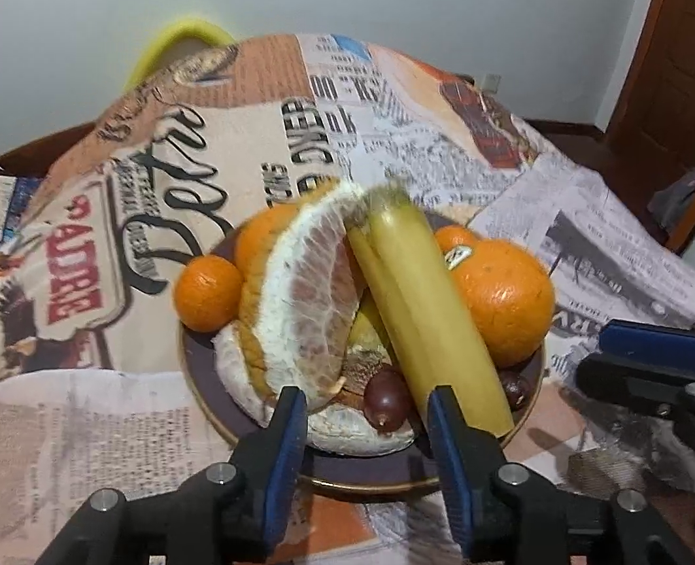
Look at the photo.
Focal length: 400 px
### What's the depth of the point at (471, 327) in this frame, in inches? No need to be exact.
6 in

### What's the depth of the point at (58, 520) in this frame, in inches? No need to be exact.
5 in

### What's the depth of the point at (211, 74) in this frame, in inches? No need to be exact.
17 in

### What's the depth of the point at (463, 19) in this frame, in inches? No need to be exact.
52 in

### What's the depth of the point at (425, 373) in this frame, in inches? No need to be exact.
6 in

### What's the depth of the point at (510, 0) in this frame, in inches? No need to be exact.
50 in

